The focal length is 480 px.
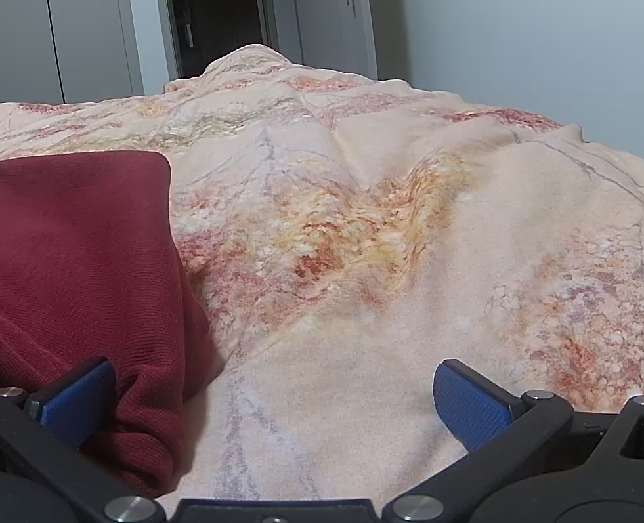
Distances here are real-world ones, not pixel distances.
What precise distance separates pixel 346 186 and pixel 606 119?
54.23 inches

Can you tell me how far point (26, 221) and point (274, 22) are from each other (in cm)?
411.1

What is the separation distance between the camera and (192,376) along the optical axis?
0.156 meters

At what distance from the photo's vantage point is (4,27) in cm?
222.4

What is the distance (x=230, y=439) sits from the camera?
134 millimetres

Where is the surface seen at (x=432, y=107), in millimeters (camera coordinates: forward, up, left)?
(457, 149, -110)

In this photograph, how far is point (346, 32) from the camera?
7.439ft

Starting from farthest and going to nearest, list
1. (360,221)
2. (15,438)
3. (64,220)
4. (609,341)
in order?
(360,221) → (64,220) → (609,341) → (15,438)

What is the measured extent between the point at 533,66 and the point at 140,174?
171.9cm

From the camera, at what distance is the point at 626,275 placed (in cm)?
16.2

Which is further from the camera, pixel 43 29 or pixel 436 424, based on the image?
pixel 43 29

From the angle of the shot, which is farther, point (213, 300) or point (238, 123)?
point (238, 123)

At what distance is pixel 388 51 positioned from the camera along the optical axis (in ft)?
8.420

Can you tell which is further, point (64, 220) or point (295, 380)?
point (64, 220)

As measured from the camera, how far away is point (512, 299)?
16.7 cm

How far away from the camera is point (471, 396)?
109 millimetres

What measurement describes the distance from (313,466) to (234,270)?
11.5 cm

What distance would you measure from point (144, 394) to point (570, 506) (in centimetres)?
11.3

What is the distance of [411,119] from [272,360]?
1.018ft

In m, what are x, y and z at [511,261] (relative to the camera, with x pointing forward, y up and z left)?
(0.188, 0.000, -0.076)

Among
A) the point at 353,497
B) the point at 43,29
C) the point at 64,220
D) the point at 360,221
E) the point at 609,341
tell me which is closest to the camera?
the point at 353,497

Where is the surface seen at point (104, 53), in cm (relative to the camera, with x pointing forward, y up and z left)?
(249.2, 121.9, 125.1)

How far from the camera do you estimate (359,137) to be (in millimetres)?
391
